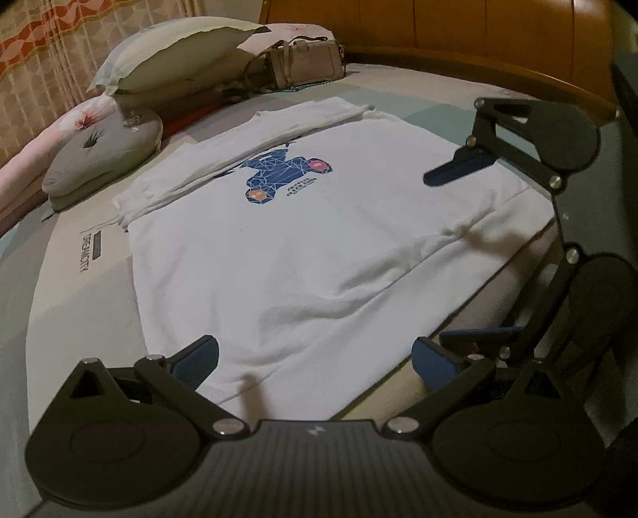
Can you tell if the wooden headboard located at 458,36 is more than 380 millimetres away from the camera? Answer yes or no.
Yes.
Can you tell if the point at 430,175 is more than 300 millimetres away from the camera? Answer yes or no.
No.
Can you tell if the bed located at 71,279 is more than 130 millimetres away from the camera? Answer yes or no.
Yes.
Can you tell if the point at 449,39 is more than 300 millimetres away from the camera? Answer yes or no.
Yes.
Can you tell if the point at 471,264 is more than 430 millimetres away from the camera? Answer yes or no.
No.
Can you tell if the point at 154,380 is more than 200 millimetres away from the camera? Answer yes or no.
No.
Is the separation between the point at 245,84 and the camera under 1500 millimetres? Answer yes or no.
Yes.
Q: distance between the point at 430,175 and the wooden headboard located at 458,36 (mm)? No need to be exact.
801 millimetres.
